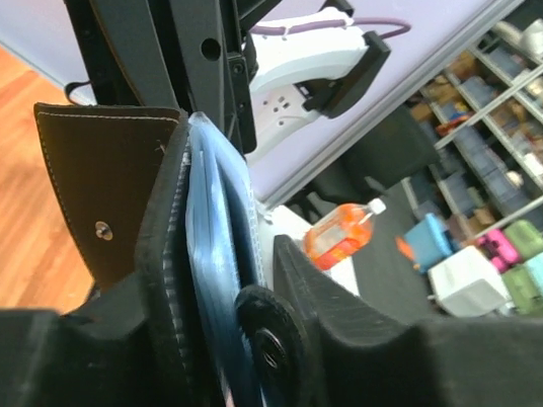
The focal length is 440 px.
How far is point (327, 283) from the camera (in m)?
0.094
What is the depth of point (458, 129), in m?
5.024
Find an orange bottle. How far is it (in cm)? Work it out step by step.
Position in the image: (336, 237)
Edge pixels: (332, 211), (359, 248)
Apparent size = √((359 − 332)² + (248 − 211)²) = 46 px
Real size ≈ 9.7 cm
Depth = focal length × real size ÷ apparent size = 440 × 9.7 ÷ 46 = 92.8 cm
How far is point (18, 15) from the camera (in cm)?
80.7
